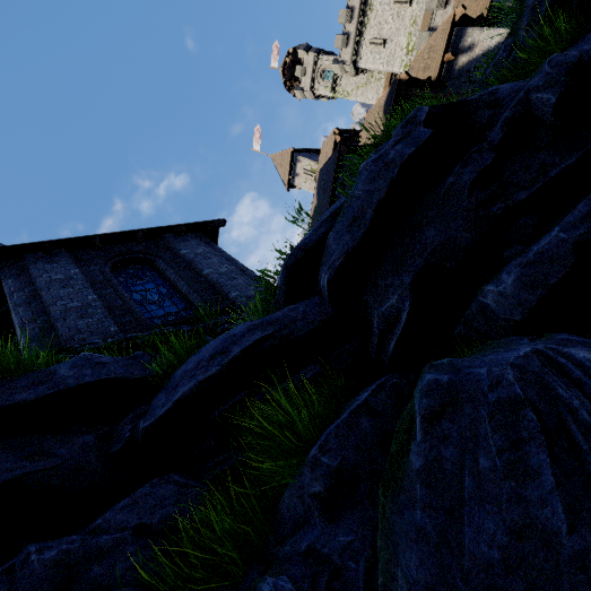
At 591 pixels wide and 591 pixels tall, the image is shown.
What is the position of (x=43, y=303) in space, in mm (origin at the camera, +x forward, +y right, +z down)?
(8972, -5960, 149)

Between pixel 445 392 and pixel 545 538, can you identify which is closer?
pixel 545 538

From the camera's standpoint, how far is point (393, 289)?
4.43 m

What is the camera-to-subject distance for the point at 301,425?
3470 millimetres

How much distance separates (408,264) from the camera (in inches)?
173

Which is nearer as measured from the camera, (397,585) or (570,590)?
(570,590)

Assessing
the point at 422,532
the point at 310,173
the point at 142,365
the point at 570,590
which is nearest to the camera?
the point at 570,590

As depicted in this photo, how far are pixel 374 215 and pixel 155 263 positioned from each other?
8820 millimetres

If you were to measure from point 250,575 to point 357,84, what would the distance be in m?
53.0

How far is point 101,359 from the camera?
17.6 feet

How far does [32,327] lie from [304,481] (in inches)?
298

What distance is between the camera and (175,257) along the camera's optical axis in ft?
38.9

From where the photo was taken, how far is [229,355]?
4814 mm

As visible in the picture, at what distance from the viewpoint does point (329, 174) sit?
1619 cm

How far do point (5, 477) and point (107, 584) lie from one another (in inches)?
64.9

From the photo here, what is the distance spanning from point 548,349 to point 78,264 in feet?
37.8

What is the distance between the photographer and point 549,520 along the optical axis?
5.63 feet

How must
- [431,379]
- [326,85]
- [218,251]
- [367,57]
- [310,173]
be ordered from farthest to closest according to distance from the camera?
[326,85] > [367,57] > [310,173] > [218,251] > [431,379]

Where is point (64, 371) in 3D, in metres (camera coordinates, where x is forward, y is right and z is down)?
(5.15, -3.10, 1.00)

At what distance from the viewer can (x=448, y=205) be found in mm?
4395

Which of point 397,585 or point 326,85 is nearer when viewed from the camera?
point 397,585

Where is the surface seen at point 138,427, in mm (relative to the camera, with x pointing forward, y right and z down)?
(4725, -1939, 1624)

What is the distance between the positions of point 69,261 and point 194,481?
8332mm
